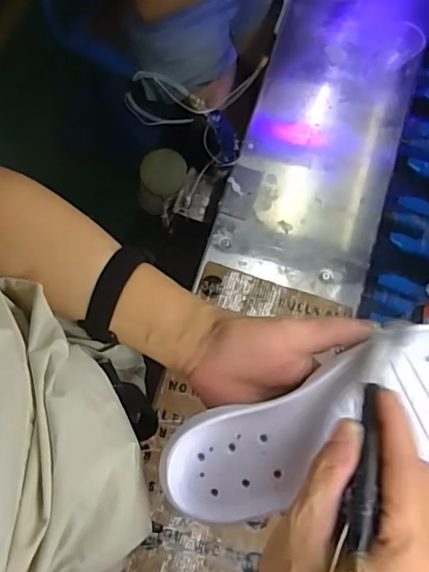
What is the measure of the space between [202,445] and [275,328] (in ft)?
0.319

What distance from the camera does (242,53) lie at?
104.4 centimetres

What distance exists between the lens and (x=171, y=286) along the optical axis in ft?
1.327

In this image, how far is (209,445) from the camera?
36.7 cm

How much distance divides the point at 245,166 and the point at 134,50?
0.423 m

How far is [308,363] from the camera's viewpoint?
0.380m

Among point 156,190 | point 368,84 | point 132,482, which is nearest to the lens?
point 132,482

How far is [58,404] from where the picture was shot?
1.068 ft

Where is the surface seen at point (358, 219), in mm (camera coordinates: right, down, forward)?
(201, -97, 810)

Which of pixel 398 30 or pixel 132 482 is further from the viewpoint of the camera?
pixel 398 30

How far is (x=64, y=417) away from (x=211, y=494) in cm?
11.8

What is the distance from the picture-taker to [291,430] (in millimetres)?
363

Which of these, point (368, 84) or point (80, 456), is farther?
point (368, 84)

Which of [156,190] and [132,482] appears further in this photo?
[156,190]

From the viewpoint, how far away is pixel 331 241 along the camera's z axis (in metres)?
0.790

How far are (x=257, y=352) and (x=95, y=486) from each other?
0.467 feet

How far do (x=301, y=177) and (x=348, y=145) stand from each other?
9.2cm

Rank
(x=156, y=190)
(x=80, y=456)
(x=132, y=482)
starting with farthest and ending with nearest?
(x=156, y=190), (x=132, y=482), (x=80, y=456)

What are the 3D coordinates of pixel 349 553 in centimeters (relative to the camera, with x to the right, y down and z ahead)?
(6.0, 12.7, 25.5)

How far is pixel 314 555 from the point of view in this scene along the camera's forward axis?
270 millimetres

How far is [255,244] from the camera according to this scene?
78.6 centimetres

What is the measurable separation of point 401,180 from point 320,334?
585mm

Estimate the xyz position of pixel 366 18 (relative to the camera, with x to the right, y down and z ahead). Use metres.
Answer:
(0.238, -0.443, 0.917)
